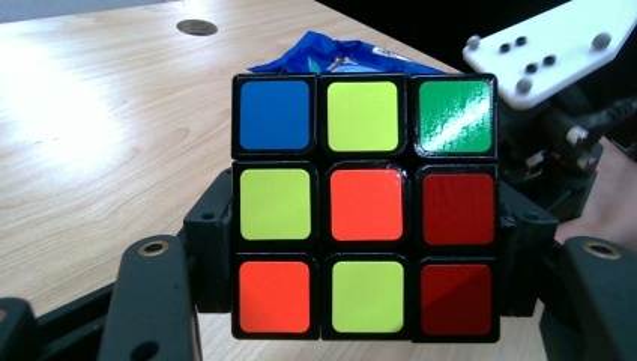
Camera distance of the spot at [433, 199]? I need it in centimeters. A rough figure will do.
7 cm

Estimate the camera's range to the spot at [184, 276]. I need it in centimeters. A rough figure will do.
6 cm

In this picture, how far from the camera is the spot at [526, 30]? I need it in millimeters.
153 mm

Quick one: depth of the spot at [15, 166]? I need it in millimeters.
216 mm

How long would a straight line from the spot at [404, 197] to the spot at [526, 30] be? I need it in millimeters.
134 mm

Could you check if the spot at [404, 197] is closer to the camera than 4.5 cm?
nope

